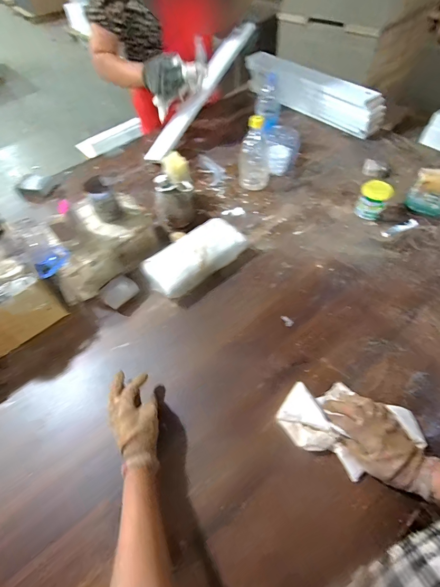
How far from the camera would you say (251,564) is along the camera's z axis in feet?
1.30

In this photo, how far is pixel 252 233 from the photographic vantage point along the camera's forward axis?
0.73m

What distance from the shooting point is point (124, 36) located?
891 mm

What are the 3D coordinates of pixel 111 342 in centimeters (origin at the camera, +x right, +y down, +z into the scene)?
(-22.2, 10.1, 60.4)

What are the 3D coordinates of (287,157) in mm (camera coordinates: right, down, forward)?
(193, -389, 845)

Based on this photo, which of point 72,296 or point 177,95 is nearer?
point 72,296

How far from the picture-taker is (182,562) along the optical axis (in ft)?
1.33

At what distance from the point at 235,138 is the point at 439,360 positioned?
857mm

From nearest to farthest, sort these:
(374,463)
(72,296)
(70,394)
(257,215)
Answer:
(374,463) → (70,394) → (72,296) → (257,215)

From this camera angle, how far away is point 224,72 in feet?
2.87

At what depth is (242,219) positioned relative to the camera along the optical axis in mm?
780

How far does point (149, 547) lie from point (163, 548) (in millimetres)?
33

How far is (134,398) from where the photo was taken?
483mm

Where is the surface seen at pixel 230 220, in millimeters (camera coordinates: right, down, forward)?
(27, -192, 775)

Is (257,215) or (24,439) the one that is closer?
(24,439)

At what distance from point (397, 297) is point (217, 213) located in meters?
0.48

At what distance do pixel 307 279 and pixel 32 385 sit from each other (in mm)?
595

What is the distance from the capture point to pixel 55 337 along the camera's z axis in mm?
604

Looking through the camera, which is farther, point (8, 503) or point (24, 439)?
point (24, 439)

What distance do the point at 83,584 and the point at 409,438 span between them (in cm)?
51.4

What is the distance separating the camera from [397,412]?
0.47 m

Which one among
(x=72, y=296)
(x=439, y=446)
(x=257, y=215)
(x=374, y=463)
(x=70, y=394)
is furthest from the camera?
(x=257, y=215)

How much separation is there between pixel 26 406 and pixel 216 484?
361mm
